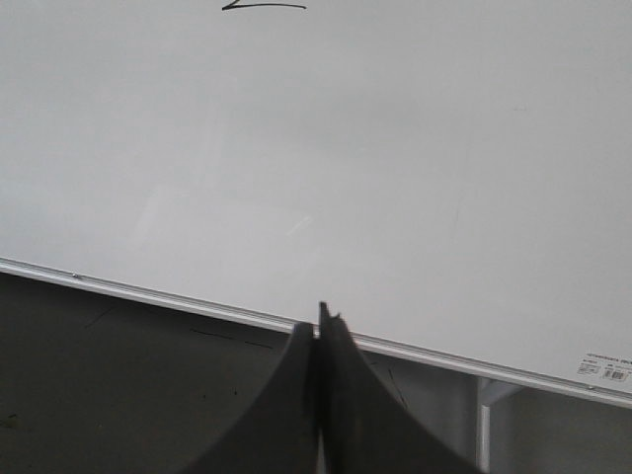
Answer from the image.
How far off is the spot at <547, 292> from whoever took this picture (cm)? 43
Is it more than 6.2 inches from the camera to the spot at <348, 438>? No
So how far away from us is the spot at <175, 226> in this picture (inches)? 18
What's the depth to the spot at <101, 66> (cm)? 39
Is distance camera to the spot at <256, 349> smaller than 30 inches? No
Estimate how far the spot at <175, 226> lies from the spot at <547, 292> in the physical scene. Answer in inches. 13
